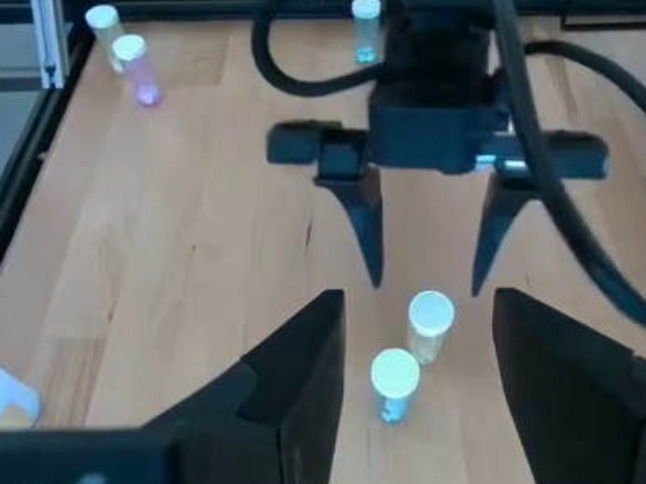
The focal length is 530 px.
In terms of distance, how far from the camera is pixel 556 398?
3.12 inches

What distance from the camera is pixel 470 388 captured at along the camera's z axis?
34.5 cm

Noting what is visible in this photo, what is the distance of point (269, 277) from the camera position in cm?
40.4

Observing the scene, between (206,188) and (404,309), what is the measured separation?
198mm

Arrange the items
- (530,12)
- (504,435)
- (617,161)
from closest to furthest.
(504,435)
(617,161)
(530,12)

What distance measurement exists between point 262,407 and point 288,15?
1.923ft

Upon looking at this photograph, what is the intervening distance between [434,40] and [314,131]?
7.9 centimetres

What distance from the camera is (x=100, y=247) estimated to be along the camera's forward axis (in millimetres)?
433

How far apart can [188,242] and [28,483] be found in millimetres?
400

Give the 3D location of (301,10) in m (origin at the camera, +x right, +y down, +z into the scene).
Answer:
(-0.022, -0.256, 0.577)

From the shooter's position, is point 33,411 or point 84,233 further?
point 84,233

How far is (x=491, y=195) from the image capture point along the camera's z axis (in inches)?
10.79

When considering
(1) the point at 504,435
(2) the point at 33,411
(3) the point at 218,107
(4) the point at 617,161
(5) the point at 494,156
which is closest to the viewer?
(5) the point at 494,156

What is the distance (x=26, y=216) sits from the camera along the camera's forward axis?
45.6cm

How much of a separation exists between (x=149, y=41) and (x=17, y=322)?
0.326 m

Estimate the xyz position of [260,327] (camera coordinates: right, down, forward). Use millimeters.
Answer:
(-42, 60, 382)

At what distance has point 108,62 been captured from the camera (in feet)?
1.838

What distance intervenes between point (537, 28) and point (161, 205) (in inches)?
17.05

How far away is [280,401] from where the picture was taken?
0.206 ft

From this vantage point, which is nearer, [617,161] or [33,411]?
[33,411]

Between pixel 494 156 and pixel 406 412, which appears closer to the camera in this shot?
pixel 494 156

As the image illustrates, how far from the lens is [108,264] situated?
1.389 ft

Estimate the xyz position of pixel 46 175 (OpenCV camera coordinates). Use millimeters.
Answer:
(-237, -58, 479)
